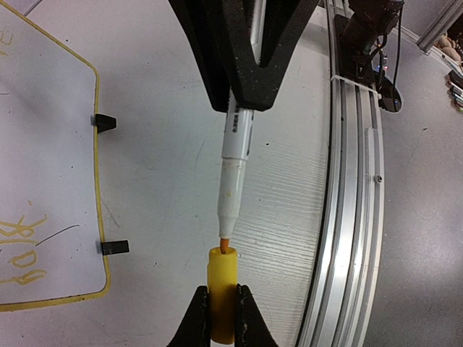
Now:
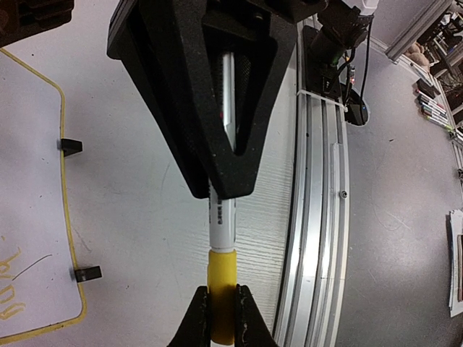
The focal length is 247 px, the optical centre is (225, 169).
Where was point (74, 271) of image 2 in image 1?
[101, 244]
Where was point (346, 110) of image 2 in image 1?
[379, 96]
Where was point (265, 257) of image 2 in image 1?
[299, 239]
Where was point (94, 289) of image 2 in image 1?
[120, 264]
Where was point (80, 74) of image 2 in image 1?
[115, 57]
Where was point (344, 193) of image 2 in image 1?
[379, 177]
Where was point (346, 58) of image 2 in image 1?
[378, 46]
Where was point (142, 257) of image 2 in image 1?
[173, 234]
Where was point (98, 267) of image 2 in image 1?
[125, 242]
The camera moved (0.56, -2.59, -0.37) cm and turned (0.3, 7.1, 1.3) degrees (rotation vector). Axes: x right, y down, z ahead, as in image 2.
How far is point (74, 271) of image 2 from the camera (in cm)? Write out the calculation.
In image 1: (101, 244)
Lens distortion: too large to triangulate
Depth by eye ≈ 20.6 cm
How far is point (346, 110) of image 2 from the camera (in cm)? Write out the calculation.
In image 1: (379, 96)
Lens distortion: too large to triangulate
Depth by eye ≈ 40.7 cm
